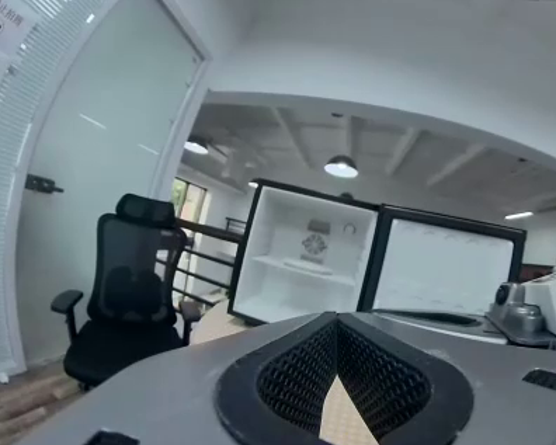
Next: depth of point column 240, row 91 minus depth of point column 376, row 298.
~1214 mm
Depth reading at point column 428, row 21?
~1175 mm
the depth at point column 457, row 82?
~1092 mm
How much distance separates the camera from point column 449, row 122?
~1125 mm
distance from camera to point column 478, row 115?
~1030 mm
